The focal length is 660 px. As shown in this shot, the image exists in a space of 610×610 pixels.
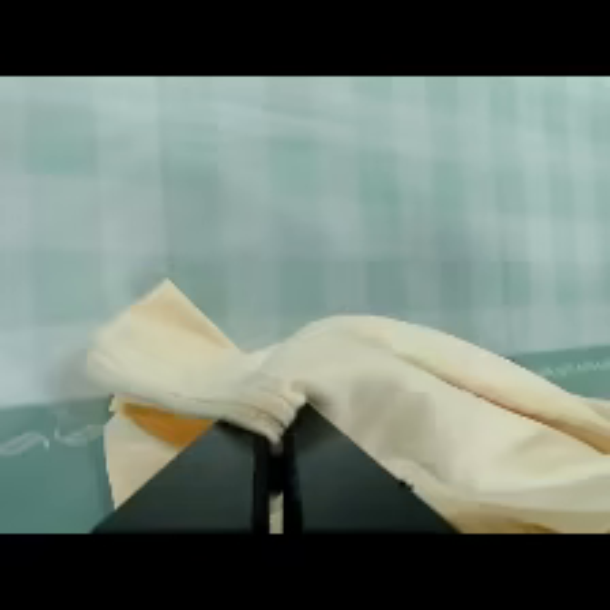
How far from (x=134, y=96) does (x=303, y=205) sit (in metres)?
0.132

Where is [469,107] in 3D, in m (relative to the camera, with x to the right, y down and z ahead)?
(0.157, -0.177, 0.554)

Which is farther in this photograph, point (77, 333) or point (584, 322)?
point (584, 322)

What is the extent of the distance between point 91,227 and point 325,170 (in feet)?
0.578

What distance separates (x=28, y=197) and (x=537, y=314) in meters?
0.444

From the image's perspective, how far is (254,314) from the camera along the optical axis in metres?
0.423

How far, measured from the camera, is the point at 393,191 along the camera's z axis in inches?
19.66

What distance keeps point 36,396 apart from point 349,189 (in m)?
0.259

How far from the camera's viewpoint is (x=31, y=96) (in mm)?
353

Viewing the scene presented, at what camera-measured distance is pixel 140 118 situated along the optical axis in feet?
1.270

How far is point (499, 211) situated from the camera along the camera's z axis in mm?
569

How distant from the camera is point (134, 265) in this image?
0.379 meters

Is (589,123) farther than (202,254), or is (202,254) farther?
(589,123)

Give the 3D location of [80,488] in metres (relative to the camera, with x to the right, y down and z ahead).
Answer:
(-0.109, 0.093, 0.350)

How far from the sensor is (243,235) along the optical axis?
0.422 meters

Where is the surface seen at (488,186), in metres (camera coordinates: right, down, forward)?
(0.176, -0.111, 0.563)

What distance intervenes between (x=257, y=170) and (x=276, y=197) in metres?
0.022

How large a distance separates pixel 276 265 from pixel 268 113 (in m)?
0.103

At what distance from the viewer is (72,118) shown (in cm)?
36.5

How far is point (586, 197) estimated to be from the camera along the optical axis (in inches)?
25.42

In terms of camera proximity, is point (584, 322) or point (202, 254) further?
point (584, 322)
